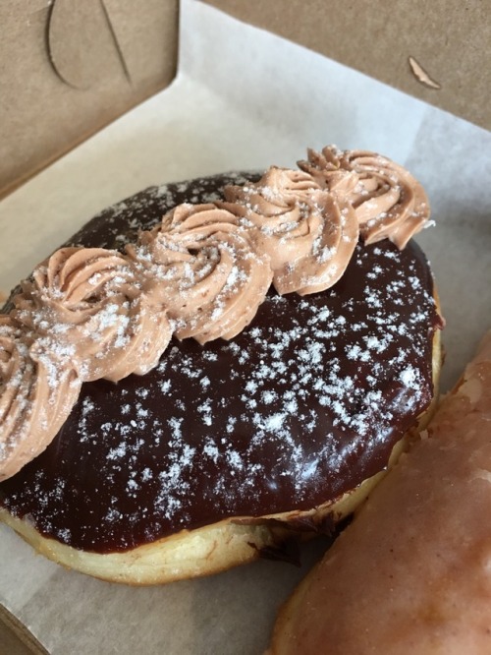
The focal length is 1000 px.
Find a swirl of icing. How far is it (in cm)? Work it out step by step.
Position in the image: (95, 313)
Endpoints: (34, 271), (158, 356)
Span in the image = √((158 - 34)² + (356 - 271)²) = 150 px
True span ≈ 3.0 cm
Depth = focal length × true span / span in the image = 1000 × 3.0 / 150 = 20.0 cm
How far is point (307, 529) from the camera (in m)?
0.205
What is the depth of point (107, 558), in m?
0.197
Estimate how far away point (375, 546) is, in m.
0.192
